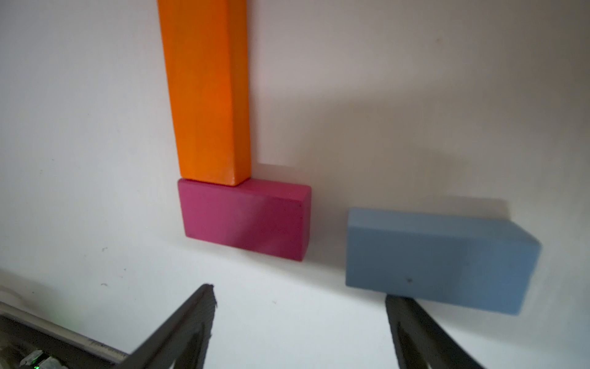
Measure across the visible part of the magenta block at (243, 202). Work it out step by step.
True span: about 3.0 cm
Edge pixels: (238, 247), (247, 179)
Span in the image = sqrt((247 - 238)^2 + (247 - 179)^2) = 69 px
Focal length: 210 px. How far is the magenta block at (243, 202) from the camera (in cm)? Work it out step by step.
Distance = focal length * true span / span in the image = 210 * 3.0 / 69 = 9.1 cm
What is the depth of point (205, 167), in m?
0.091
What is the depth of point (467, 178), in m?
0.079
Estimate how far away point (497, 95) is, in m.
0.070
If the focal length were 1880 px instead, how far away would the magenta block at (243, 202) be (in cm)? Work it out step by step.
Distance = focal length * true span / span in the image = 1880 * 3.0 / 69 = 81.7 cm
